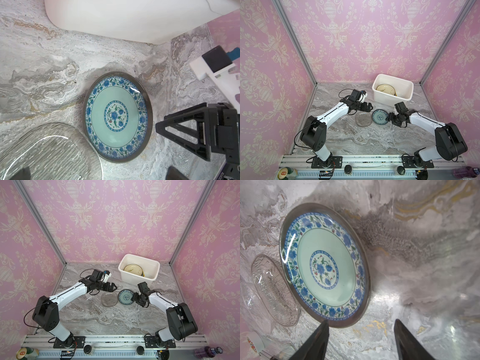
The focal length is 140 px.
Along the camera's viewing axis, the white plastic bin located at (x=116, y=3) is 18 cm out.
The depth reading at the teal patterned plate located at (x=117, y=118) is 27 cm.
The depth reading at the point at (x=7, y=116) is 17 cm.
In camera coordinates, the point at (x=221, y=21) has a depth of 56 cm.
